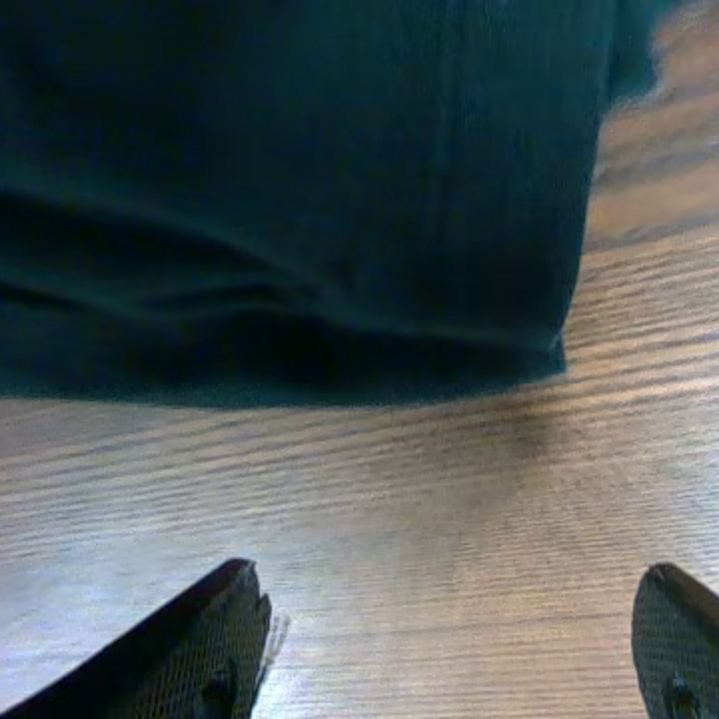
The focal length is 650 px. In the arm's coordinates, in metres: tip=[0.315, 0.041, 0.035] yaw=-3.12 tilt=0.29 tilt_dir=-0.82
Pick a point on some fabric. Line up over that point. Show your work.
Fabric: at (210, 202)
Where the gripper would land: (486, 489)
Error right in the picture ≈ -0.053 m
Error up in the picture ≈ 0.057 m
Picture right, in the arm's axes = (cos(yaw), sin(yaw)) = (cos(-3.12), sin(-3.12)) = (-1.000, -0.022)
Picture up, in the arm's axes = (-sin(yaw), cos(yaw)) = (0.022, -1.000)
Move = error right · picture right + error up · picture up = -0.053 · (-1.000, -0.022) + 0.057 · (0.022, -1.000) = (0.054, -0.056) m
Goal = tip + move = (0.315, 0.041) + (0.054, -0.056) = (0.369, -0.015) m
Distance to move = √(0.054² + (-0.056)²) = 0.078 m
Lined up before moving (within 0.02 m)? 0.078 ≥ 0.02, so no
